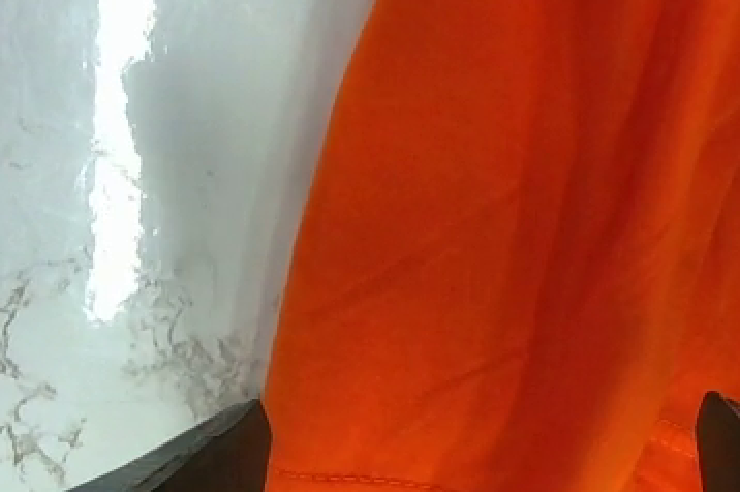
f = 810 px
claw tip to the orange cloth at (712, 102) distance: 0.086 m
